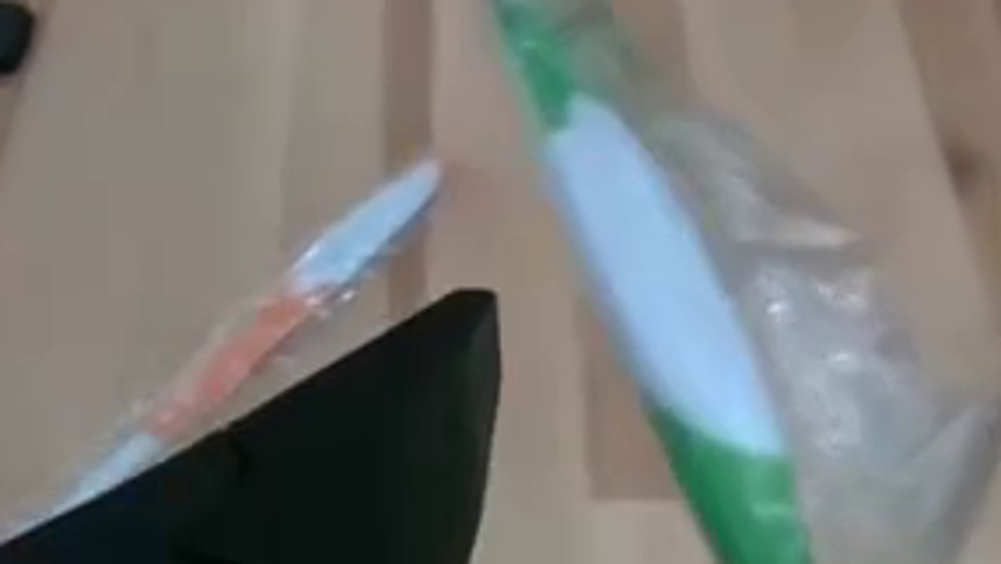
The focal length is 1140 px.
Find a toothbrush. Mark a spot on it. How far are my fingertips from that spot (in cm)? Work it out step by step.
Where the fingertips would meet: pixel (779, 339), depth ~ 10.9 cm
Toothbrush: pixel (656, 285), depth ~ 10.6 cm
Ahead = object depth - fingertip depth = 10.6 - 10.9 = -0.3 cm
Right of the fingertips ~ -1.2 cm
Down from the fingertips ~ -0.6 cm
Distance = sqrt(ahead**2 + right**2 + down**2) = sqrt((-0.3)**2 + (-1.2)**2 + (-0.6)**2) = 1.4 cm
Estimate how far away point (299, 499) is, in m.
0.066
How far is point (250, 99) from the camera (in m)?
0.358
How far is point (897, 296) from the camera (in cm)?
36.3
